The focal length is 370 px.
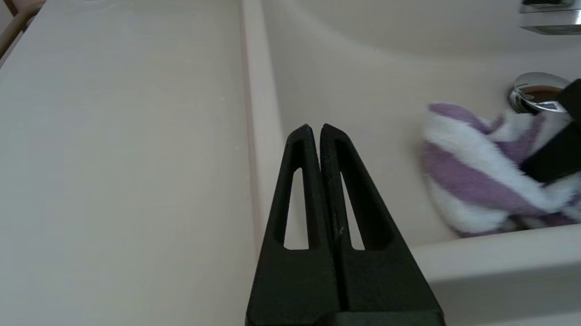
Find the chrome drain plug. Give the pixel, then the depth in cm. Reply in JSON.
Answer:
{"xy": [536, 91], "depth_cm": 37.7}

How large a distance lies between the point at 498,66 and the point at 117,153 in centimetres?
40.2

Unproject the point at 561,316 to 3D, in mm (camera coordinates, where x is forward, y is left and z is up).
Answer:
(203, -148, -83)

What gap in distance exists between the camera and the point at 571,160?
0.223 metres

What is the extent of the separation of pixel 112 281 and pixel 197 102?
15.3cm

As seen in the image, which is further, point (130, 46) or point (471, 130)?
point (130, 46)

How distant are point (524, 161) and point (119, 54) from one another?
1.157 ft

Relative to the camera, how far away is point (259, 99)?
0.664 ft

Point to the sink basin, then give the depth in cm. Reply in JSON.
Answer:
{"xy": [375, 47], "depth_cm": 41.3}

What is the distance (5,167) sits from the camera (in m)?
0.256

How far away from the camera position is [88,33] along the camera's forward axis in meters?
0.372

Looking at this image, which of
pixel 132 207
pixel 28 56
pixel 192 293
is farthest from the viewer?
pixel 28 56

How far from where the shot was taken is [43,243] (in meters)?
0.218

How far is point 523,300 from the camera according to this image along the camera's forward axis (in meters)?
0.177

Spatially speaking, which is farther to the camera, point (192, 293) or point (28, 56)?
point (28, 56)

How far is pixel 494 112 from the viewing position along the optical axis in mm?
369

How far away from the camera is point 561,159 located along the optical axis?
0.748ft

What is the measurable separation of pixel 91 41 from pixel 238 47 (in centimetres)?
15.1

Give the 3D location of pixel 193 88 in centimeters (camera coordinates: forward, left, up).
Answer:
(31.1, 8.2, 6.4)
